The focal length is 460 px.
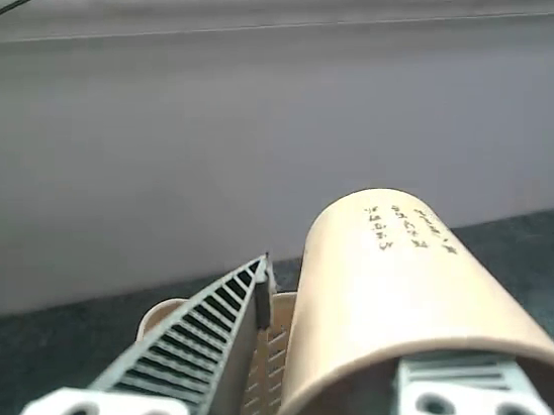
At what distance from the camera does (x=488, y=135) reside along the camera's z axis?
44.1cm

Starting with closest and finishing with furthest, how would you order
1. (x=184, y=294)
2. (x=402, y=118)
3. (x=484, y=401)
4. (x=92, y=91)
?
(x=484, y=401) < (x=92, y=91) < (x=402, y=118) < (x=184, y=294)

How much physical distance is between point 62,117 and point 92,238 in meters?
0.114

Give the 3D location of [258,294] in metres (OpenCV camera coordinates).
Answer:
(-0.005, 0.023, 0.123)

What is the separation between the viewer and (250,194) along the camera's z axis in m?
0.409

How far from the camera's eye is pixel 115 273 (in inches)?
16.62

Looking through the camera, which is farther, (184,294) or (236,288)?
(184,294)

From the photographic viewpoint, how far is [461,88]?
39.8 centimetres

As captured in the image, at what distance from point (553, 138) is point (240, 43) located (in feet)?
1.135

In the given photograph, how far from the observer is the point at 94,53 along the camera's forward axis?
0.993ft

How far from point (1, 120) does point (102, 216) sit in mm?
105

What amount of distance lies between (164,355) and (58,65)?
27.2 centimetres

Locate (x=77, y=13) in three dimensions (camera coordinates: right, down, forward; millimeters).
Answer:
(-110, -107, 253)

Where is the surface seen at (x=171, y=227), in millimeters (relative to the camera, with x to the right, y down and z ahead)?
(-94, 18, 409)

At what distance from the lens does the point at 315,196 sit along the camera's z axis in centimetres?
43.1

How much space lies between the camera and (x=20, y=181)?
0.347 meters

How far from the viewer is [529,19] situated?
0.371 metres

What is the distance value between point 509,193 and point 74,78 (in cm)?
44.0

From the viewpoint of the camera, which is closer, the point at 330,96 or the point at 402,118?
the point at 330,96

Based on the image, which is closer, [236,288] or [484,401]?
[484,401]

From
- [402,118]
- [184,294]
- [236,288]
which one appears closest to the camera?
[236,288]

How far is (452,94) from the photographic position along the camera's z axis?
1.309 ft

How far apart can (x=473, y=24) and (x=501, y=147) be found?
14.4 cm
